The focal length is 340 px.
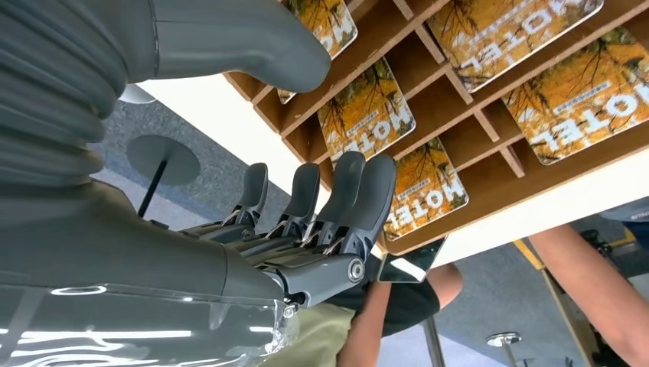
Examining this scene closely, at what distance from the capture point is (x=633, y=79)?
14.8cm

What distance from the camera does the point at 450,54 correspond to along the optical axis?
0.17m

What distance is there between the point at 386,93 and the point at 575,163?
0.342 ft

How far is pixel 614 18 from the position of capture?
5.65 inches

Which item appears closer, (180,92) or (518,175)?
(518,175)

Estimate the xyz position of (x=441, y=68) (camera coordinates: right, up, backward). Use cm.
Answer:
(5.8, 5.7, -17.0)

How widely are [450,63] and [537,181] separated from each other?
8.2 centimetres

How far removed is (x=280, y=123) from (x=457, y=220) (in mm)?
124

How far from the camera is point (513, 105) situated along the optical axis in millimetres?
182

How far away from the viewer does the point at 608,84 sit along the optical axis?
0.505 feet

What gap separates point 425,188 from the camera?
20.5 centimetres

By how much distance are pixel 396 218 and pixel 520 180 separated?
7.3cm

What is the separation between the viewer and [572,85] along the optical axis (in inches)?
6.47

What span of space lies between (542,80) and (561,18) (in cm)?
4.4

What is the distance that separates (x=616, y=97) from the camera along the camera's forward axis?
0.495 ft

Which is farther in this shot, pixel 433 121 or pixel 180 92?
pixel 180 92

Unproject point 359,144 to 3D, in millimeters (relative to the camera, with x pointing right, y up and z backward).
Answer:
(20, 21, -191)

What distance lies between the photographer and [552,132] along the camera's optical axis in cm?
16.5

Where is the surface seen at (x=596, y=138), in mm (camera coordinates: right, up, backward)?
(122, 20, -152)

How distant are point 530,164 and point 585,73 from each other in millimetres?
52
